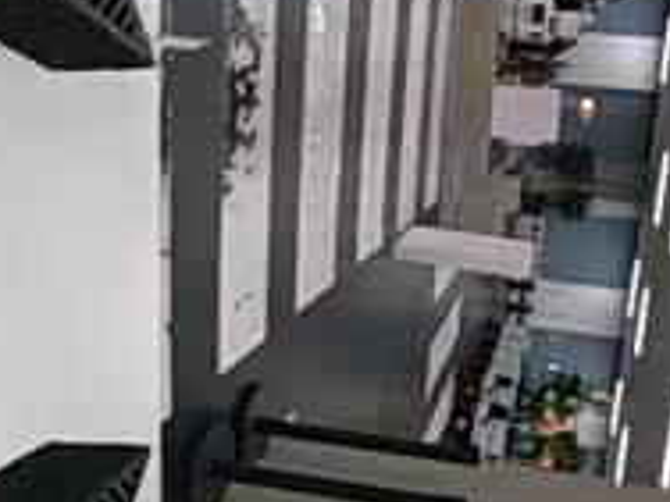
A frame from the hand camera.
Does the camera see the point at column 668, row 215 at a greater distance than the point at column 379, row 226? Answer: Yes
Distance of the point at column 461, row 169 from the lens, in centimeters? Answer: 717 cm
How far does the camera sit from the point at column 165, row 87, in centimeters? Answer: 214 cm
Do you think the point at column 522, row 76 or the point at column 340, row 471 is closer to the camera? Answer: The point at column 340, row 471
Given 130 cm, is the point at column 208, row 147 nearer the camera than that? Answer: No
